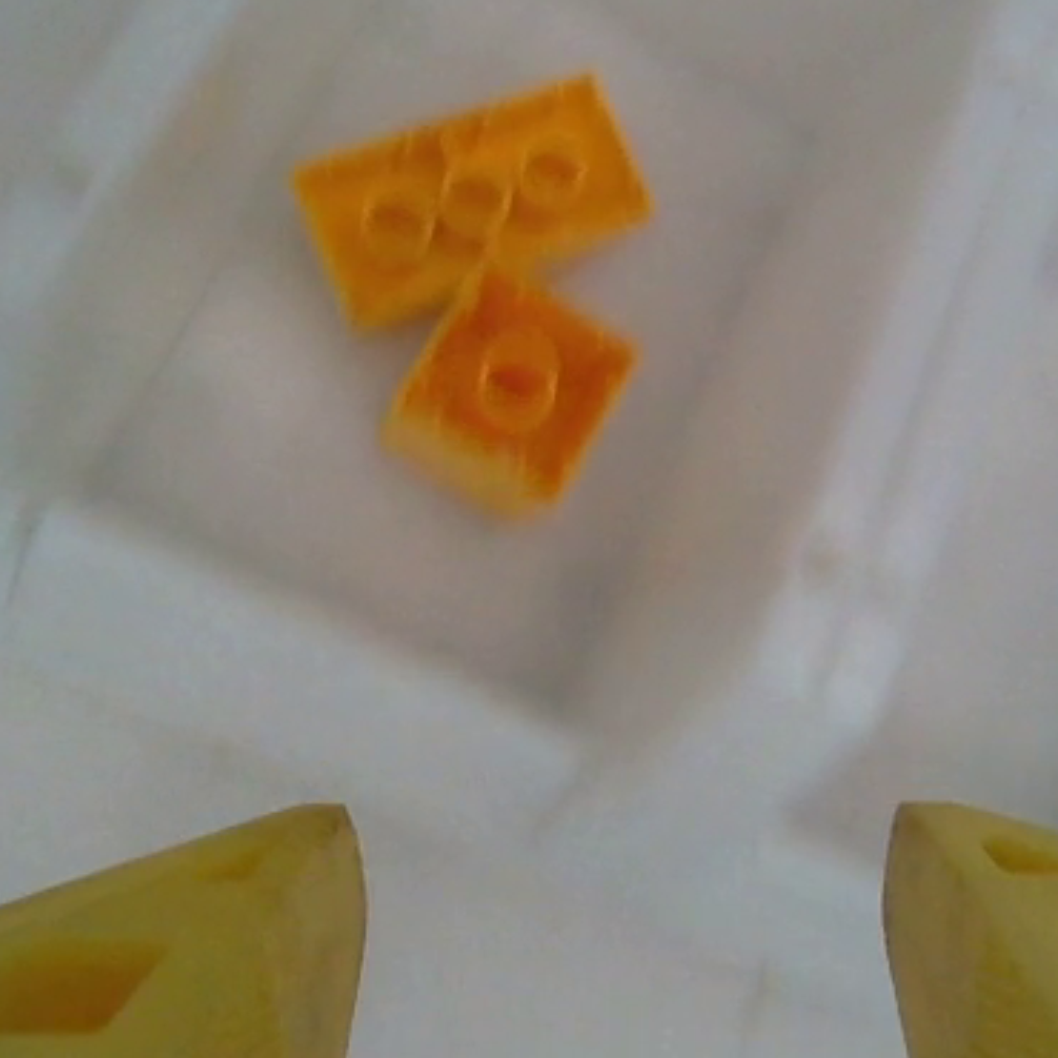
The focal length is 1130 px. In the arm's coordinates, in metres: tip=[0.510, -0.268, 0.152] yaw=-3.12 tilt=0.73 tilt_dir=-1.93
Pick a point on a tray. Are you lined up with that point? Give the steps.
Tray: at (947, 333)
Where the gripper would land if lowered straight down: (447, 788)
Offset right in the image ≈ 0.067 m
Offset up in the image ≈ 0.067 m
Image right, in the arm's axes = (cos(yaw), sin(yaw)) = (cos(-3.12), sin(-3.12)) = (-1.000, -0.022)
Image up, in the arm's axes = (-sin(yaw), cos(yaw)) = (0.022, -1.000)
Move = offset right · image right + offset up · image up = 0.067 · (-1.000, -0.022) + 0.067 · (0.022, -1.000) = (-0.066, -0.068) m
Target = tip + move = (0.510, -0.268) + (-0.066, -0.068) = (0.444, -0.336) m
Length of the move = √((-0.066)² + (-0.068)²) = 0.095 m
Lined up (within 0.02 m)? 0.095 ≥ 0.02, so no
